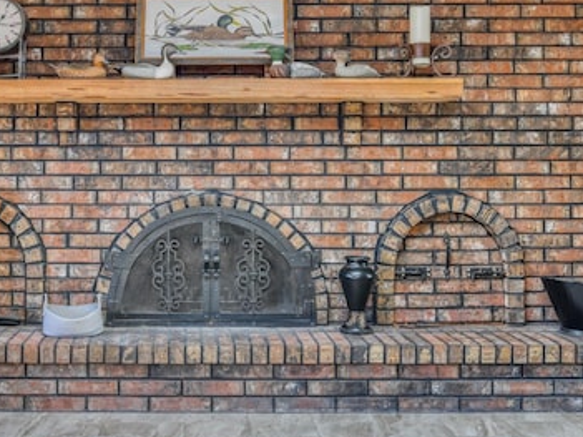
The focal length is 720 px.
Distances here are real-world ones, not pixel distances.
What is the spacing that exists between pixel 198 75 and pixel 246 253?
957mm

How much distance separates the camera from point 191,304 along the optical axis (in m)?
3.73

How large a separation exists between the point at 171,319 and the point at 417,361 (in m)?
1.24

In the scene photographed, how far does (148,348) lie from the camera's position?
11.0 feet

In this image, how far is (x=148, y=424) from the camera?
3.25 metres

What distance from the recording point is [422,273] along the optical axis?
381cm

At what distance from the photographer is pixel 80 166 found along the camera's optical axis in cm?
366

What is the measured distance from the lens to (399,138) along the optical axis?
12.4 ft

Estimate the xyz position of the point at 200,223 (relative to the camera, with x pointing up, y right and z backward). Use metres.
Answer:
(-0.02, -0.47, -3.71)

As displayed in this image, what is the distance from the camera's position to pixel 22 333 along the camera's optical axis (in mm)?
3494

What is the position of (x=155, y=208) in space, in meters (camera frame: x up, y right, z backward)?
(0.05, -0.70, -3.70)

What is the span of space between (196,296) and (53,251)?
30.4 inches

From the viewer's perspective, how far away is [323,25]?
3.74 metres

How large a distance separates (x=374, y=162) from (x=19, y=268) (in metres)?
1.93

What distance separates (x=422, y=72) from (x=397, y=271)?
103 cm

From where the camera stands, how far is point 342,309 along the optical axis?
3.78 m

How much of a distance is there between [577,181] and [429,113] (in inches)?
33.0

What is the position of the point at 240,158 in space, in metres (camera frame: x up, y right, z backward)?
(0.31, -0.27, -3.72)
